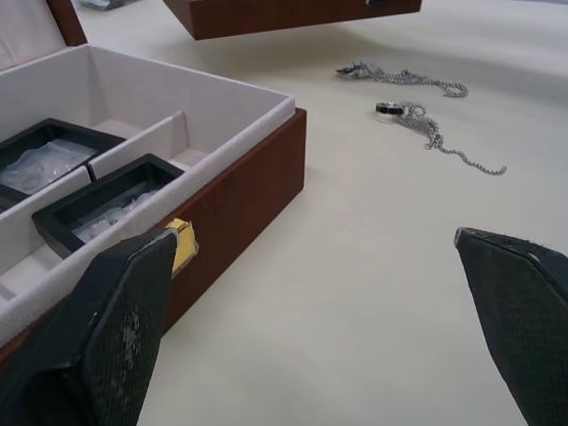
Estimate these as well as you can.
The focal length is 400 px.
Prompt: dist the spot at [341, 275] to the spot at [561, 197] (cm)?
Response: Around 14.0 centimeters, point to point.

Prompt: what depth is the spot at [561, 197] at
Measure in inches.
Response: The spot at [561, 197] sits about 8.8 inches away.

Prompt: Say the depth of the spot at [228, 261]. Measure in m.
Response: Close to 0.186 meters.

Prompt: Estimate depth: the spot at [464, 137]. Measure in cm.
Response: Somewhere near 27.6 centimeters.

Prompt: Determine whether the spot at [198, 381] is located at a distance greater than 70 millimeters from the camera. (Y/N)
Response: Y

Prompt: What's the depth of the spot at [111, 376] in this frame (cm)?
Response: The camera is 6.4 centimeters from the spot at [111, 376].

